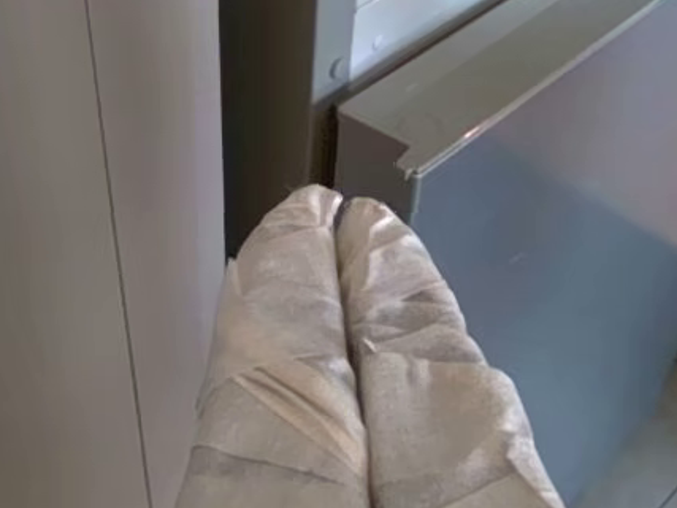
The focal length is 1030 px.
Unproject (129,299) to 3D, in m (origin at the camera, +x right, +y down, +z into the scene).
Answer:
(-0.097, 0.021, 0.466)

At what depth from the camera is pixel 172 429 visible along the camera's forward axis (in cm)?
56.2

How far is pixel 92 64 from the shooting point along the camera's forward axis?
1.222 feet

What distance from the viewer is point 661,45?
61.6 cm

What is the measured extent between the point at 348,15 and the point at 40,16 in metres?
0.164

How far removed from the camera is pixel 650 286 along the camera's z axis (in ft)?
2.966

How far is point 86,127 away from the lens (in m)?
0.388

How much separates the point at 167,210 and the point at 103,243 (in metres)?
0.037

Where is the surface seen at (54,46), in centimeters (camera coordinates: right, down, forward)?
(-10.0, -7.3, 35.5)

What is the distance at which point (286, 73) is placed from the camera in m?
0.469

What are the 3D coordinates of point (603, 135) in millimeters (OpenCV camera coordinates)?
(151, -68, 613)

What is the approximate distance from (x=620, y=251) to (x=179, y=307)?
393mm

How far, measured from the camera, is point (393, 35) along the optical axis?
504 mm

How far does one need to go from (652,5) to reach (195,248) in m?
0.282

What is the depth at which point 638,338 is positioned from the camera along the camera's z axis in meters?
0.987

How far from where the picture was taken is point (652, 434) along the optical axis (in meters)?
1.317

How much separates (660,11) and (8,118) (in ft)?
1.248

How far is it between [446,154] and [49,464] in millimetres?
237
